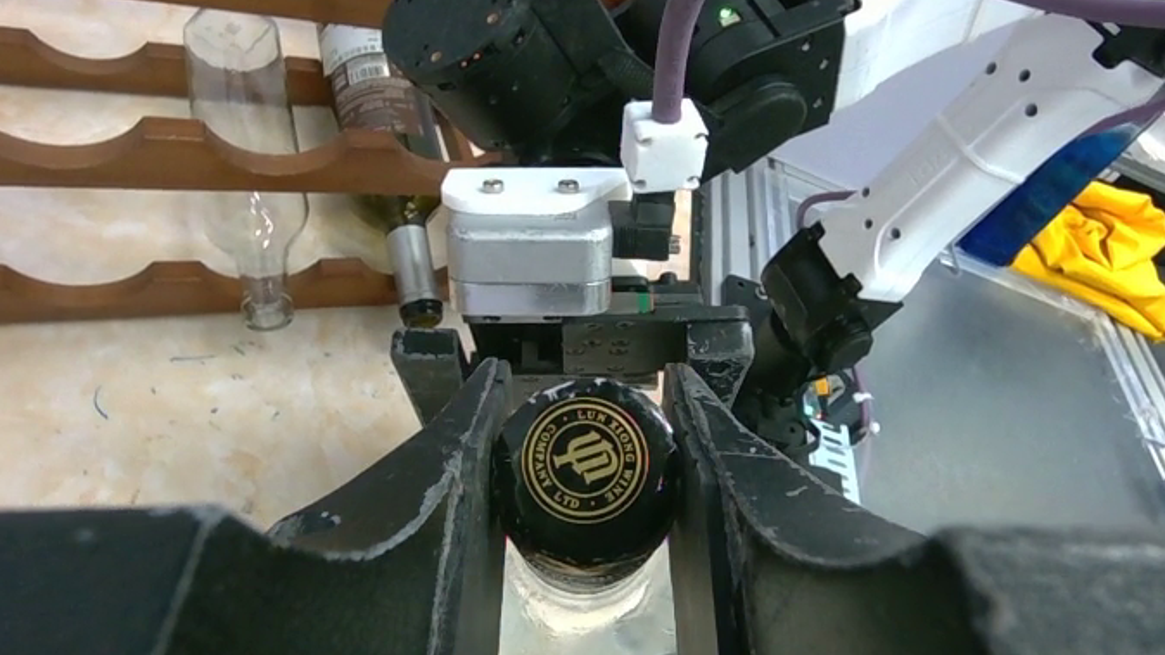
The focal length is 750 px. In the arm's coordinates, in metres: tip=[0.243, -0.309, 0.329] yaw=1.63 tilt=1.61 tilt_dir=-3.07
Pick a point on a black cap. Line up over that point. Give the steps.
Black cap: pixel (585, 445)
Going straight down, the gripper lands: below the picture
Error right in the picture ~ -0.010 m
Error up in the picture ~ -0.029 m, after correcting for the viewing angle (in raw pixels, the point is above the landing spot)
Picture right, in the arm's axes = (cos(yaw), sin(yaw)) = (cos(1.63), sin(1.63)) = (-0.059, 0.998)
Picture up, in the arm's axes = (-sin(yaw), cos(yaw)) = (-0.998, -0.059)
Move = error right * picture right + error up * picture up = -0.010 * (-0.059, 0.998) + (-0.029) * (-0.998, -0.059) = (0.030, -0.008) m
New position = tip + move = (0.243, -0.309) + (0.030, -0.008) = (0.273, -0.317) m
Distance to move = sqrt(0.030**2 + (-0.008)**2) = 0.031 m
Lined up before the move (within 0.02 m)? 0.031 >= 0.02, so no
